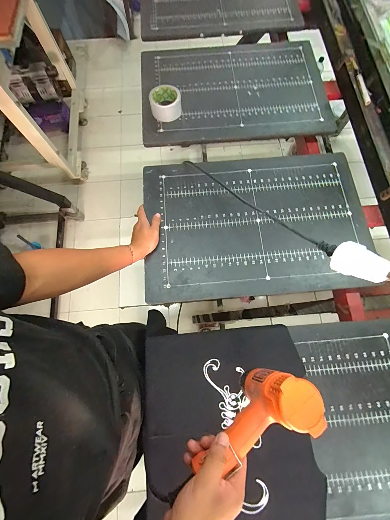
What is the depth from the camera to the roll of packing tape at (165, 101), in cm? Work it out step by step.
Edge pixels: (165, 84), (165, 122)
Physical size across the view ≈ 11.6 cm
Size in pixels = 122 − 84 = 38 px
Focal length ≈ 220 px
Depth = focal length × physical size ÷ size in pixels = 220 × 11.6 ÷ 38 = 67.2 cm
